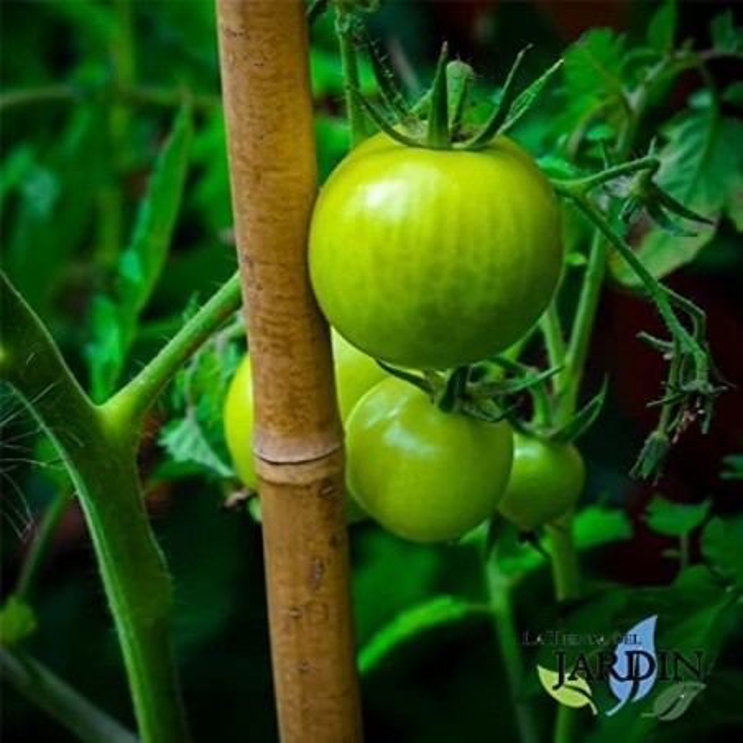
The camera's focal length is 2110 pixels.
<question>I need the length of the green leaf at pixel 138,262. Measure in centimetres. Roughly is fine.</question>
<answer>10 centimetres</answer>
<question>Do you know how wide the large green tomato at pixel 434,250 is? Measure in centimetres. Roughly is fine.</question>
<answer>6 centimetres</answer>
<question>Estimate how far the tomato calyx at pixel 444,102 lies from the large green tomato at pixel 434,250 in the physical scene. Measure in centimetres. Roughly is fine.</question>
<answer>3 centimetres</answer>
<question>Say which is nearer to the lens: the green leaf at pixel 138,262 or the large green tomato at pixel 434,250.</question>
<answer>the large green tomato</answer>
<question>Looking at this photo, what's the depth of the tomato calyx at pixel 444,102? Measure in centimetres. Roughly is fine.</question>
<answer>46 centimetres</answer>
